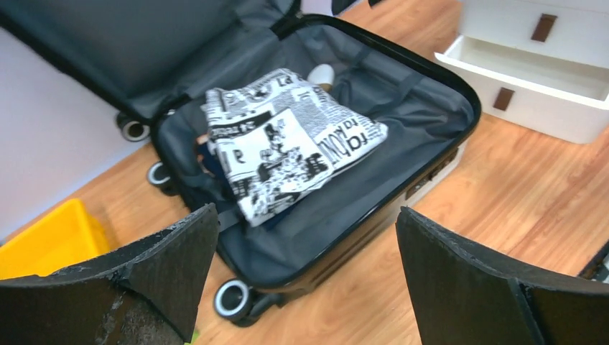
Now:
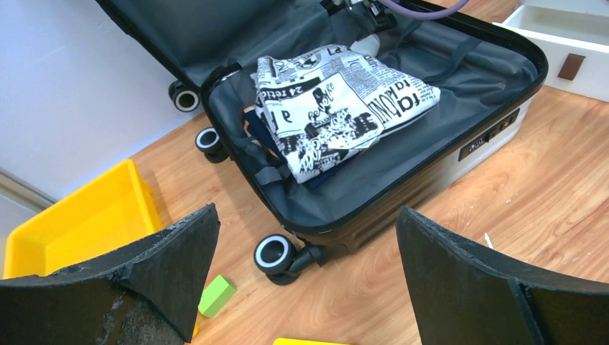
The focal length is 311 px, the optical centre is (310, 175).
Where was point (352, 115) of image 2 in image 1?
[303, 155]
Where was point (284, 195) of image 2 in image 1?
[240, 236]
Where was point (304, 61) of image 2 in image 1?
[254, 93]
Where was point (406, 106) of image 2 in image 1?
[355, 145]
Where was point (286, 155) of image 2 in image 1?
[240, 200]
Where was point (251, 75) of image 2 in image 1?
[202, 107]
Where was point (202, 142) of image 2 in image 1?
[155, 177]
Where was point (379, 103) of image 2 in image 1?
[329, 143]
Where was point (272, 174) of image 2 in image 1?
[227, 219]
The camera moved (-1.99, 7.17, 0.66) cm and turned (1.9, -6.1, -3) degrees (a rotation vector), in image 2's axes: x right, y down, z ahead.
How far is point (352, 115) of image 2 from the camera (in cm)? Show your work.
In image 1: (303, 155)
Lens distortion: small
Without the rotation = (303, 155) rotated by (-1.9, 6.1, 3) degrees = (337, 166)
Parallax in y = 166 - 115 = 51 px
Pixels from centre = 166 - 175 = -9 px
Depth = (focal length × move down - pixels from centre × move ahead) / parallax = (311 × 7.17 - (-9) × 0.66) / 51 = (2229.87 - (-5.94)) / 51 = 2235.81 / 51 = 43.8 cm
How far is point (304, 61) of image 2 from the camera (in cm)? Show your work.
In image 1: (254, 93)
Lens distortion: small
Without the rotation = (254, 93) rotated by (-1.9, 6.1, 3) degrees = (292, 103)
Parallax in y = 103 - 61 = 42 px
Pixels from centre = 103 - 175 = -72 px
Depth = (focal length × move down - pixels from centre × move ahead) / parallax = (311 × 7.17 - (-72) × 0.66) / 42 = (2229.87 - (-47.52)) / 42 = 2277.39 / 42 = 54.2 cm
